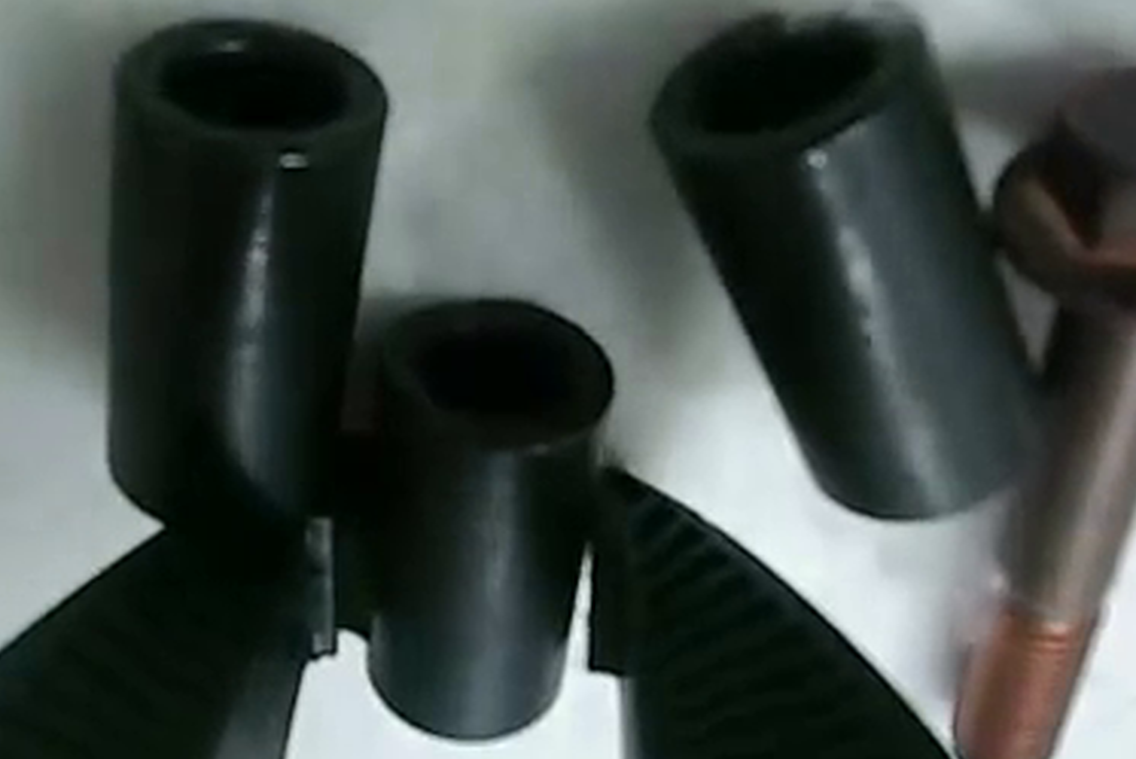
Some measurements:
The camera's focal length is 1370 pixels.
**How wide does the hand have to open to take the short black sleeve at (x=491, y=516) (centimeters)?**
~1.8 centimeters

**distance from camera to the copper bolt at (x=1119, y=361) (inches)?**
~3.9 inches

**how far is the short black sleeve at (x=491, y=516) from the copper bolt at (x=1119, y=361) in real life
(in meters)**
~0.047 meters

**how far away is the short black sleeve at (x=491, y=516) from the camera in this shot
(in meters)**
~0.106 meters

